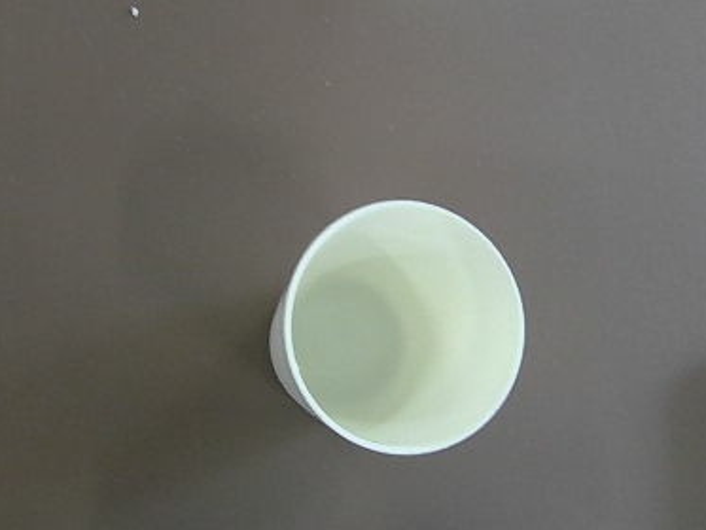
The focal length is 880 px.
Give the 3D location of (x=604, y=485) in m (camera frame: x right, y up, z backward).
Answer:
(0.082, -0.072, -0.290)

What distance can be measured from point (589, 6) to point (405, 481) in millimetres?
180

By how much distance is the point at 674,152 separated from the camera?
315 millimetres

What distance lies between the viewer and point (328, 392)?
0.883 ft

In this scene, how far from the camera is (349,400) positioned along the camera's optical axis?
270mm

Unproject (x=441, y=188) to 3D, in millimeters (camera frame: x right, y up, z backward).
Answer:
(30, 26, -292)

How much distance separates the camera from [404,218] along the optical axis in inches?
9.59

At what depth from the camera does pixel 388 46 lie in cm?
29.4

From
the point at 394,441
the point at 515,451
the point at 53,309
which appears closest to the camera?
the point at 394,441

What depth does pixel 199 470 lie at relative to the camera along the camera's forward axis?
0.855 ft

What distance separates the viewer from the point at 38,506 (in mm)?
249

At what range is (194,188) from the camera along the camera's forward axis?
0.27m

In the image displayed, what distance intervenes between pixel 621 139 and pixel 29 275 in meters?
0.20

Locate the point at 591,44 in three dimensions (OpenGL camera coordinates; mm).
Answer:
(86, 79, -314)

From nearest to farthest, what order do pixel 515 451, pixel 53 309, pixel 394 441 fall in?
1. pixel 394 441
2. pixel 53 309
3. pixel 515 451

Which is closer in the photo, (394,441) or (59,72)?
(394,441)

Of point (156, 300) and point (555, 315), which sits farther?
point (555, 315)

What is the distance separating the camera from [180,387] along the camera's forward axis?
0.862ft

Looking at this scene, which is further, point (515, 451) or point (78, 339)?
point (515, 451)

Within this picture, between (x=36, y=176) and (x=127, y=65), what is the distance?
0.146ft

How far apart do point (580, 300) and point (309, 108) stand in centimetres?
11.1

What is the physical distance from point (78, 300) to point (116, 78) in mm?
69

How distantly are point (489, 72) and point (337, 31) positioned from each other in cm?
5.5
